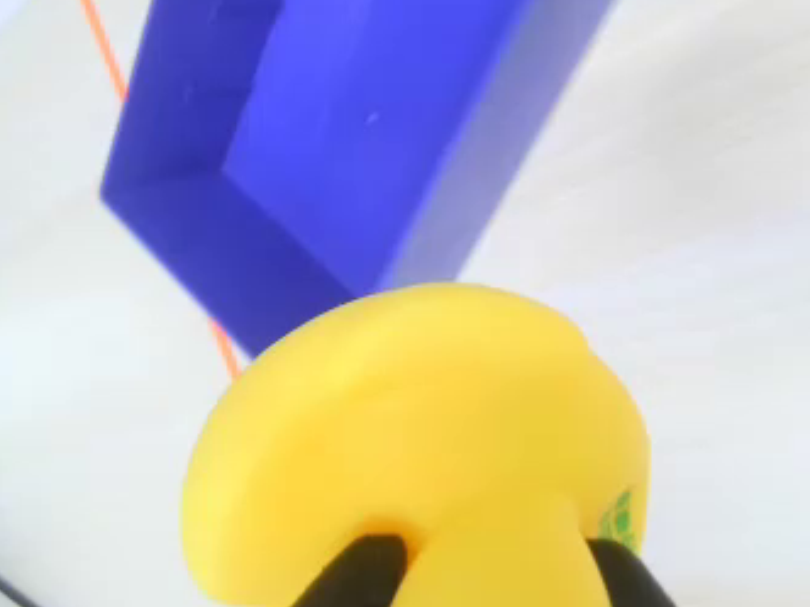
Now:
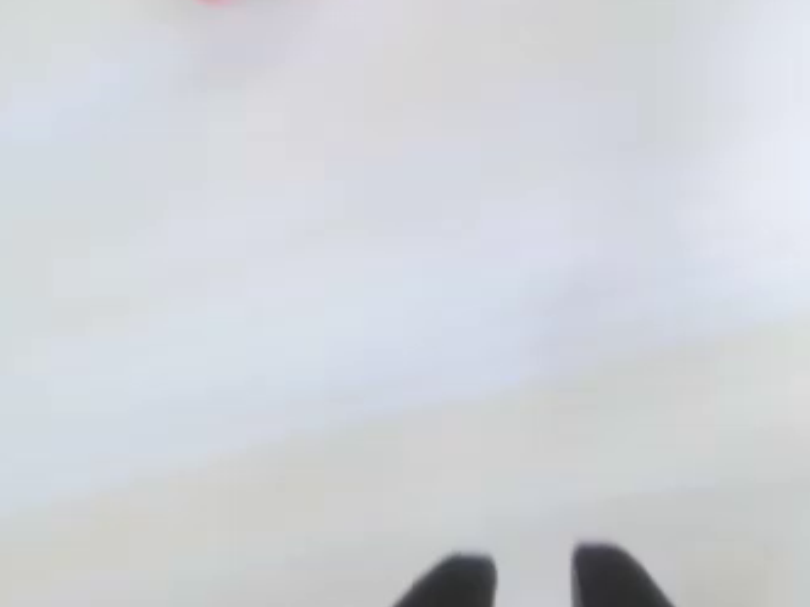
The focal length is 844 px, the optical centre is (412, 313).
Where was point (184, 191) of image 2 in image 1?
out of view
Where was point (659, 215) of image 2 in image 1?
out of view
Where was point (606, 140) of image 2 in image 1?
out of view
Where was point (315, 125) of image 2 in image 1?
out of view
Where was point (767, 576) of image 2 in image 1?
out of view
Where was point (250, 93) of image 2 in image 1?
out of view
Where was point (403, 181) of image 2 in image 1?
out of view
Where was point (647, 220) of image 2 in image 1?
out of view
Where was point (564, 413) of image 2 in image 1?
out of view
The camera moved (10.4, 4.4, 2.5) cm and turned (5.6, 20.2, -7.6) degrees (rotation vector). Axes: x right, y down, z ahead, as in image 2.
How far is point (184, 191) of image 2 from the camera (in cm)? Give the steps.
Match in image 1: out of view, so can't triangulate
Depth ≈ 20.7 cm
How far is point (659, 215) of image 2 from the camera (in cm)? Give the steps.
Match in image 1: out of view, so can't triangulate
Depth ≈ 18.1 cm
